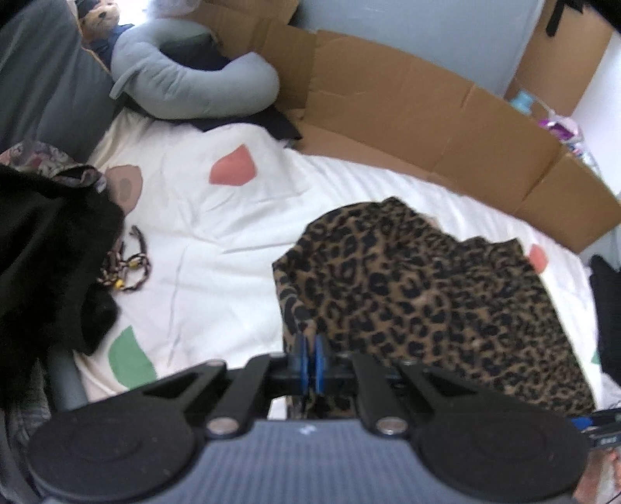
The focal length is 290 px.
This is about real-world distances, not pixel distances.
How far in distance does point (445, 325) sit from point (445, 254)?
0.10 metres

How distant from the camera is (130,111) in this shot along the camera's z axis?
0.36 metres

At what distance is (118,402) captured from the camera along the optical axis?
6.1 cm

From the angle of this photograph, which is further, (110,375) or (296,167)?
(296,167)

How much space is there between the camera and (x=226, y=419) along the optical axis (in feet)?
0.20

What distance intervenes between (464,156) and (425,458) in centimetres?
54.4

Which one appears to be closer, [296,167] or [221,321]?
[221,321]

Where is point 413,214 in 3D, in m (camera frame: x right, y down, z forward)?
(0.154, -0.079, 0.379)

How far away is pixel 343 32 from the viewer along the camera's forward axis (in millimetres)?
389

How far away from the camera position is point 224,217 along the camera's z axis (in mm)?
354

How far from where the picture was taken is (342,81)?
0.46 metres

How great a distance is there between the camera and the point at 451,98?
0.38m

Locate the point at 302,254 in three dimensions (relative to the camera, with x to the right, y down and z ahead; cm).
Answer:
(-0.1, -1.9, 33.5)

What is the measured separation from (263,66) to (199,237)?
32.4cm

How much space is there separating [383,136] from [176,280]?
45.8 cm

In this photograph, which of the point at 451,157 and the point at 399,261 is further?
the point at 451,157

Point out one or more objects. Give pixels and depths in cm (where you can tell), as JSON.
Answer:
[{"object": "teddy bear", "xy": [99, 19]}, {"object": "leopard-print skirt", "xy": [427, 294], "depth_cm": 31.3}, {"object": "braided cord", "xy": [128, 267]}, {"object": "grey curved pillow", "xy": [193, 89], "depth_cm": 33.5}, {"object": "white bedspread", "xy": [217, 240], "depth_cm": 34.2}]

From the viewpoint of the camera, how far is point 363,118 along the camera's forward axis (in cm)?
50.4
